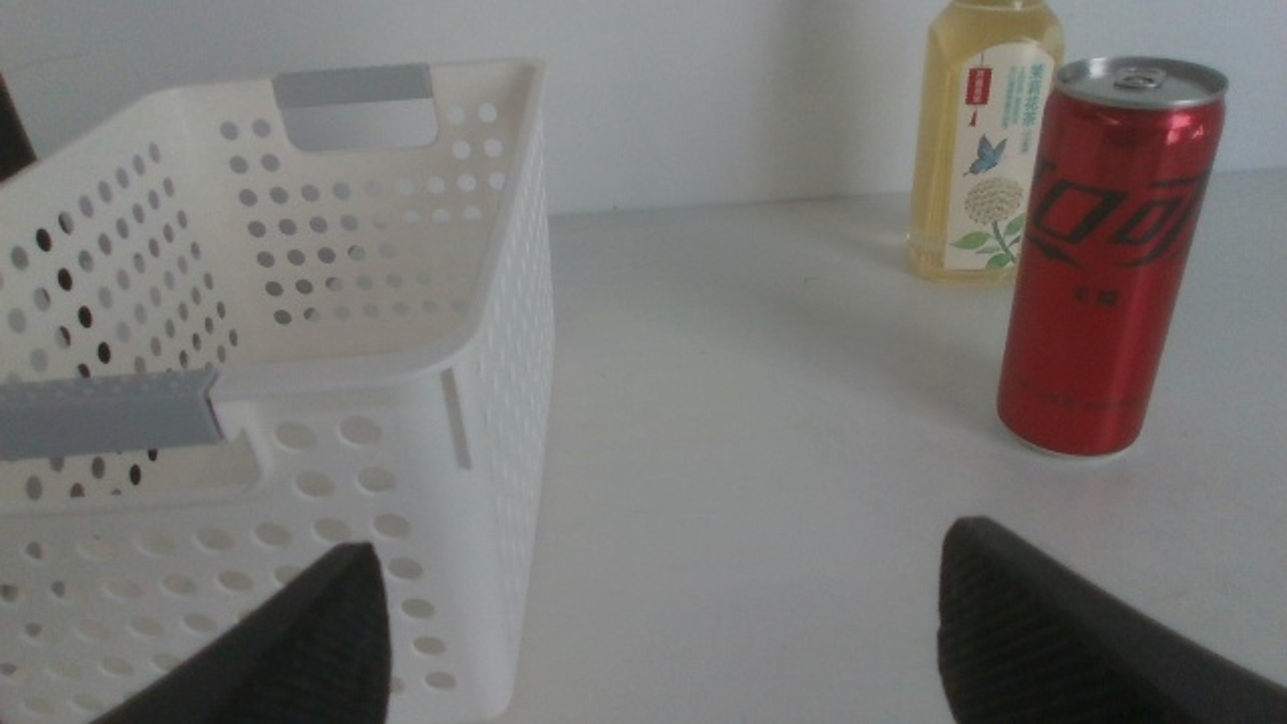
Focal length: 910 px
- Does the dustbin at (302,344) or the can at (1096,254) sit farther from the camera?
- That's the dustbin.
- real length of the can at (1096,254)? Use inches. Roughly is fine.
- It's about 6 inches long.
